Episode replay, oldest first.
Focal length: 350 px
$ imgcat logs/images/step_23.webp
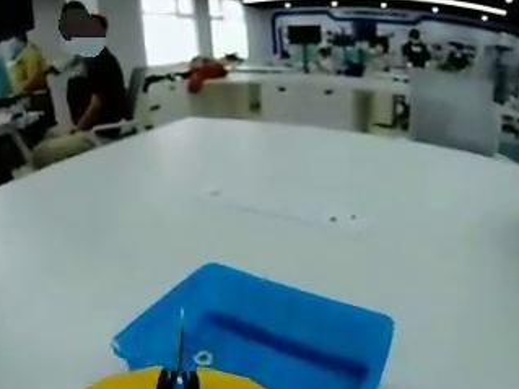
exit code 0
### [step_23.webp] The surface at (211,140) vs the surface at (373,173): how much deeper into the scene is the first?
The surface at (211,140) is farther by 0.22m.

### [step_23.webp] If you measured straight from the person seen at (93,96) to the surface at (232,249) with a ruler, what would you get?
Close to 1.86m.

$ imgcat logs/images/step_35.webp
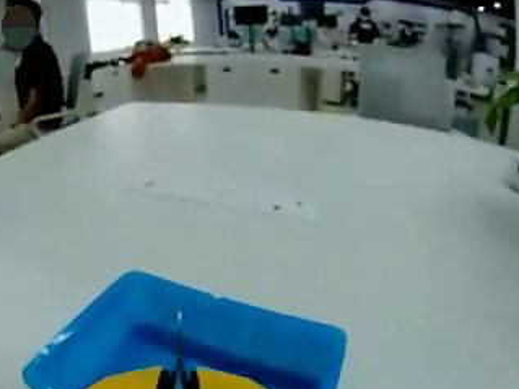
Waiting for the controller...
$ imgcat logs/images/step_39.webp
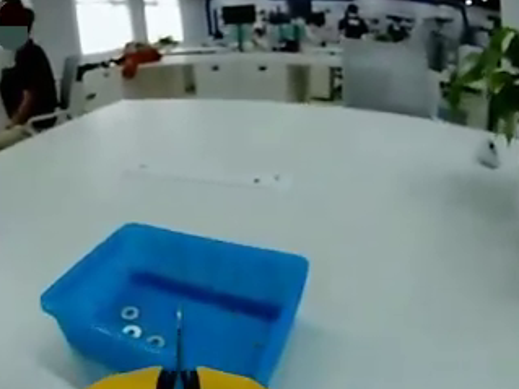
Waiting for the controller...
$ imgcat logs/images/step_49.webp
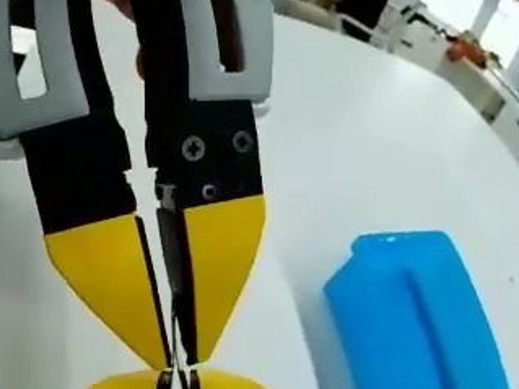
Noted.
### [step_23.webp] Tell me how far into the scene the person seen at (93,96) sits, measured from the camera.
Around 1.85m.

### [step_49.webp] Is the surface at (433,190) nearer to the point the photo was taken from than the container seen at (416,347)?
nope

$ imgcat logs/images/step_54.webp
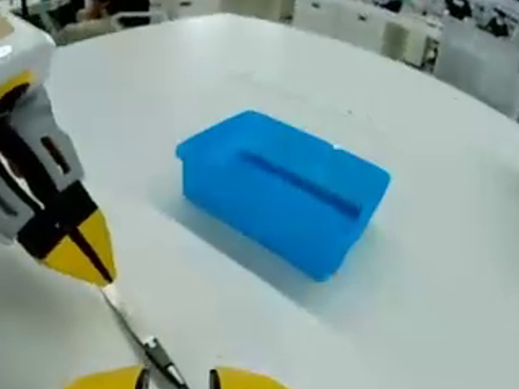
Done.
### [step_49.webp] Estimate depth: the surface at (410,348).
It's about 0.24m away.

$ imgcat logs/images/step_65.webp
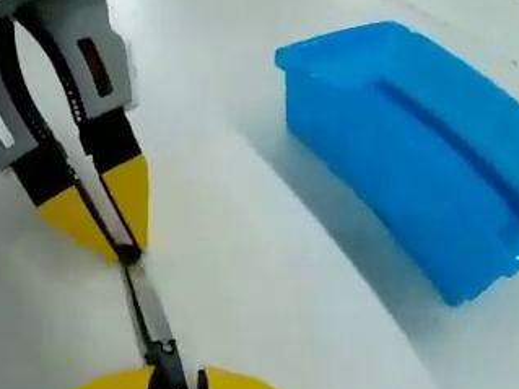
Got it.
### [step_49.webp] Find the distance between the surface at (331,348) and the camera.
Roughly 0.22m from the viewpoint.

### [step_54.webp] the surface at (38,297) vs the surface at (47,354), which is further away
The more distant is the surface at (38,297).

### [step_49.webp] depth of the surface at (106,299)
The surface at (106,299) sits about 0.07m away.

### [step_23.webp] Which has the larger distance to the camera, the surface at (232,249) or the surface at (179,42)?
the surface at (179,42)

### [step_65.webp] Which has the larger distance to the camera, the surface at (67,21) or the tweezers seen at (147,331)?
The tweezers seen at (147,331).

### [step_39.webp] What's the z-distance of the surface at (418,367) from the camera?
Around 0.22m.

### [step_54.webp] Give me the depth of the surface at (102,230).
Close to 0.19m.

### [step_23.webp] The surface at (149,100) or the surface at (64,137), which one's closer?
It looks like the surface at (64,137) is nearer.

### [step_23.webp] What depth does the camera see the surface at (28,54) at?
About 1.92m from the camera.

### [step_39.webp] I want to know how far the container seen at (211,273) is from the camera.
It's roughly 0.28m from the lens.

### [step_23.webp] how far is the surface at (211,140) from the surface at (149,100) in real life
Roughly 2.81m.

